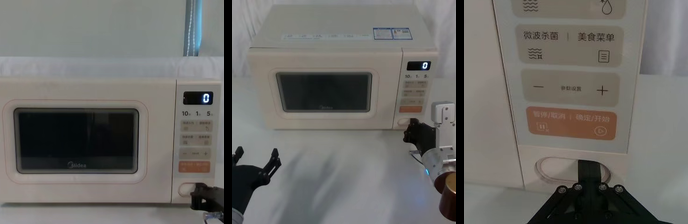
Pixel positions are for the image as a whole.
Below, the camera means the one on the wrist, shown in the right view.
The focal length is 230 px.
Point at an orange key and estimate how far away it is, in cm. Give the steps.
Location: (570, 124)
Edges: (527, 120), (616, 126)
Apparent size = √((616 − 527)² + (126 − 120)²) = 89 px
Real size ≈ 5.9 cm
Distance from the camera = focal length × real size / apparent size = 230 × 5.9 / 89 = 15.2 cm
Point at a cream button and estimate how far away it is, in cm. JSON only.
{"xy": [557, 168], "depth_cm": 17.4}
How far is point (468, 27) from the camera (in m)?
0.129
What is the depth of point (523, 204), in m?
0.195
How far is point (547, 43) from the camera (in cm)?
12.6
